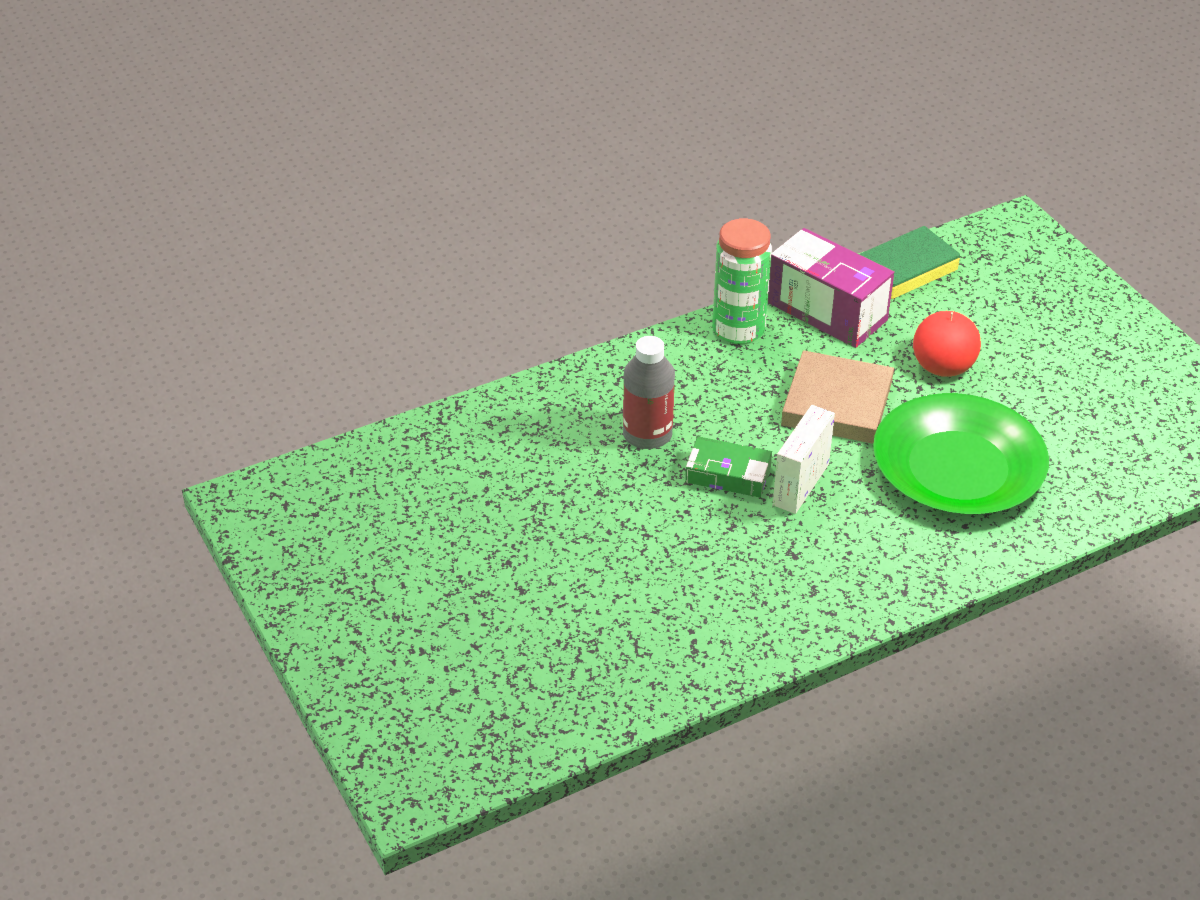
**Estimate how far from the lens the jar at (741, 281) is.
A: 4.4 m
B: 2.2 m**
B

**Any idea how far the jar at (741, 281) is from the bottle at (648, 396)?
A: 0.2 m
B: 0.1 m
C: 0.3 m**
A

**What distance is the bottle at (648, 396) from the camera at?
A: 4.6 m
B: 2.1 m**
B

